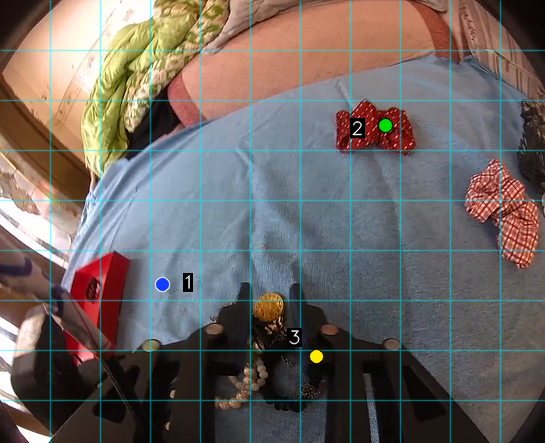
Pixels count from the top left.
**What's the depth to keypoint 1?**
0.234 m.

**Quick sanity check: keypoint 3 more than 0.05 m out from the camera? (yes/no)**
Yes.

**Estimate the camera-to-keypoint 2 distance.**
0.166 m.

